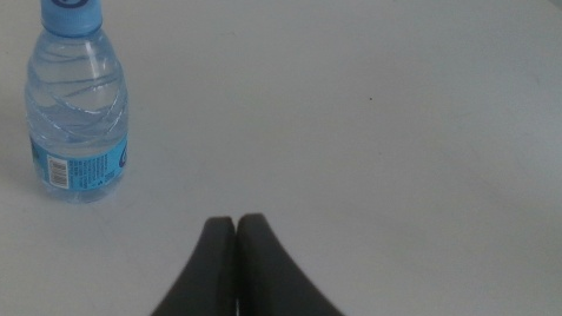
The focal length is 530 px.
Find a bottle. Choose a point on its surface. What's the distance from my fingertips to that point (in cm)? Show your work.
Where the fingertips would meet: at (246, 248), depth ≈ 11.9 cm
Bottle: at (77, 94), depth ≈ 31.7 cm
Forward = object depth − fingertip depth = 31.7 − 11.9 = 19.8 cm
Right of the fingertips ≈ -9.5 cm
Down from the fingertips ≈ -4.4 cm
Total distance = √(forward² + right² + down²) = √(19.8² + (-9.5)² + (-4.4)²) = 22.4 cm
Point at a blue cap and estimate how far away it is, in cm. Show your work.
Pixel: (72, 7)
Opposite edges: (41, 9), (100, 9)
Span in pixels = 100 − 41 = 59 px
Actual span ≈ 2.9 cm
Distance from the camera = focal length × actual span / span in pixels = 530 × 2.9 / 59 = 26.1 cm
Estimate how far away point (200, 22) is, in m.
0.546
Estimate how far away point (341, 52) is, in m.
0.552
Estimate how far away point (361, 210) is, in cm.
42.2
